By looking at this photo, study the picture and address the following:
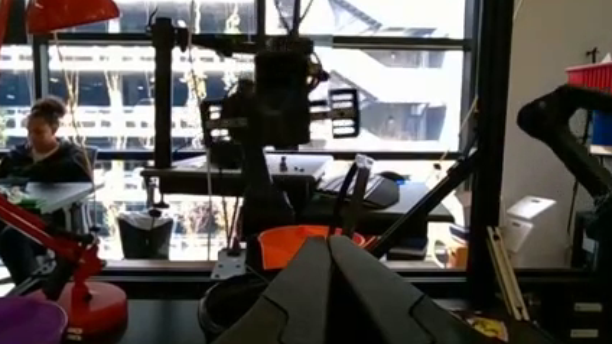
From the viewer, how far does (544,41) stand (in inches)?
124.03

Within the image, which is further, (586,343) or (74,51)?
(74,51)

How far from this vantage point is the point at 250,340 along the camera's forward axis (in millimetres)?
61

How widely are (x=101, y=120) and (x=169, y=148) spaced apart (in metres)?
2.322

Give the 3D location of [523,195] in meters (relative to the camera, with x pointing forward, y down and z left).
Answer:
(3.267, 0.163, -1.455)

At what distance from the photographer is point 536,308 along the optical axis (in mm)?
788

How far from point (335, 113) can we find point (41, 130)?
2.749m

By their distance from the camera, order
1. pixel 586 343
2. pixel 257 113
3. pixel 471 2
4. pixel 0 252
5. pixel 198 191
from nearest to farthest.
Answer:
pixel 257 113
pixel 586 343
pixel 198 191
pixel 0 252
pixel 471 2

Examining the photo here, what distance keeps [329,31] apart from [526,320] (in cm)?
306.8

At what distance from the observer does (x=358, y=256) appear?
9.3 centimetres

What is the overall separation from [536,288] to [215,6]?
318.0cm

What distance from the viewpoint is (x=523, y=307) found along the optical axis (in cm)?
69.0

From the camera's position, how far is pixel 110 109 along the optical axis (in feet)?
10.738

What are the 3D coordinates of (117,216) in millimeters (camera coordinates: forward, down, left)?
(3092, 301, 1290)

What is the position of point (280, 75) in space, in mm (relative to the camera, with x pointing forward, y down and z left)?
(554, -113, 31)

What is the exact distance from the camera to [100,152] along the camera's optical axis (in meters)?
3.264

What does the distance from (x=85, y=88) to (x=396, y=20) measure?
7.587 feet

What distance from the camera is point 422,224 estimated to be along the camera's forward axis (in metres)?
0.799

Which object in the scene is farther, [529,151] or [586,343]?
[529,151]

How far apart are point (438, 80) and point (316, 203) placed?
2.671 meters

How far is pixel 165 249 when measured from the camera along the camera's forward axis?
10.332 feet

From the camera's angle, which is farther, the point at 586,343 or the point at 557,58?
the point at 557,58

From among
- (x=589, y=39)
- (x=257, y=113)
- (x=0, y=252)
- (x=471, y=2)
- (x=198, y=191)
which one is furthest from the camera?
(x=471, y=2)
